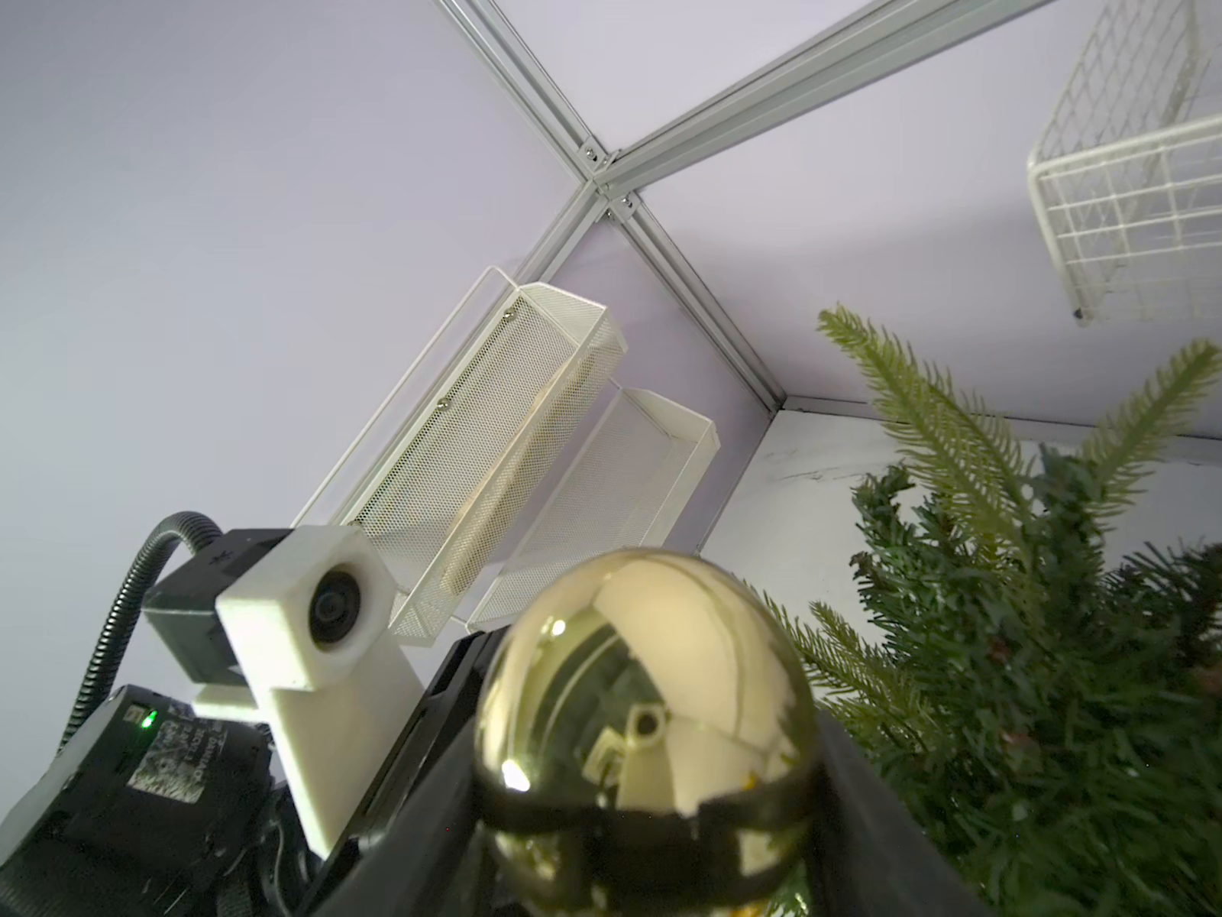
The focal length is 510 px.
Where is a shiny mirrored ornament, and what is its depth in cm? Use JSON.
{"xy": [646, 720], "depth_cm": 6.7}
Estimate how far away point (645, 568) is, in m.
0.081
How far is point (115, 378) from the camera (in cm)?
41.5
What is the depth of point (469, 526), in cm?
44.0
